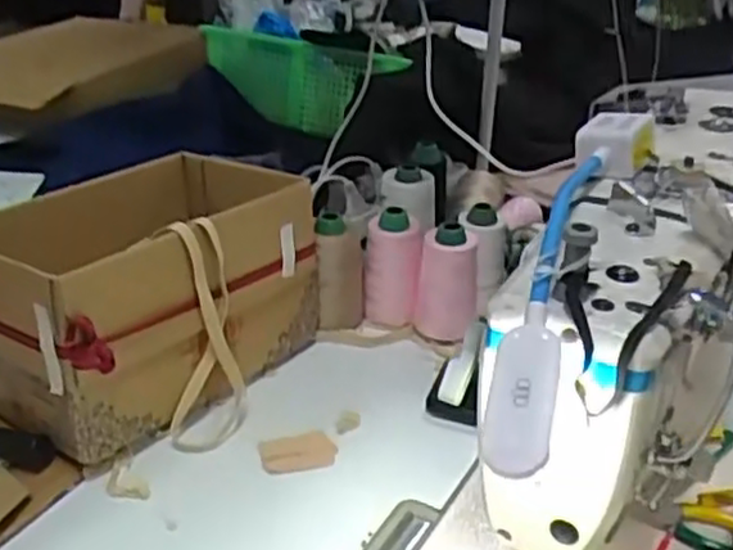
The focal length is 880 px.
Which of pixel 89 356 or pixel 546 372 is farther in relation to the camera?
pixel 89 356

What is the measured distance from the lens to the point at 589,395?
0.432 meters

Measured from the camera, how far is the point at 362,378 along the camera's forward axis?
75.5cm

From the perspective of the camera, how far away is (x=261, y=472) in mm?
654

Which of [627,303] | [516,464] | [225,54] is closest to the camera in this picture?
[516,464]

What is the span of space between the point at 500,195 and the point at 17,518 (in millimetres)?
623

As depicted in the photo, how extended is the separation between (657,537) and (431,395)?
0.663ft

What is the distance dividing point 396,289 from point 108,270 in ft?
0.976

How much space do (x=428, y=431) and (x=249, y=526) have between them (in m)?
0.166

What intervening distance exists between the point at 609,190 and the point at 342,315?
307 millimetres

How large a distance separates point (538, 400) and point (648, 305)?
9.1 centimetres

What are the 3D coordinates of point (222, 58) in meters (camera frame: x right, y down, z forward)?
(-0.203, -0.305, 1.234)

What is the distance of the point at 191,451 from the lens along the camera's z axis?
26.26 inches

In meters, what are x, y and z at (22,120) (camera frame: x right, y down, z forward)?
(-0.465, -0.209, 1.175)

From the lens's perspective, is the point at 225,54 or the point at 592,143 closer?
the point at 592,143

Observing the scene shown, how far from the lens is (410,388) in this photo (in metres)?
0.741

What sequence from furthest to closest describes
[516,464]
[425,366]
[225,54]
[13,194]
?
[225,54] > [13,194] > [425,366] > [516,464]

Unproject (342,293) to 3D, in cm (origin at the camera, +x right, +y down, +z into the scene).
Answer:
(-2.2, 1.7, 79.6)

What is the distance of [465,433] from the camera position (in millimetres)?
688

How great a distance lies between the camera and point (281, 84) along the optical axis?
1218 mm

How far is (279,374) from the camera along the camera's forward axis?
0.757m

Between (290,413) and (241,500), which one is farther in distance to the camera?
(290,413)

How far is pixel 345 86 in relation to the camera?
1193 millimetres
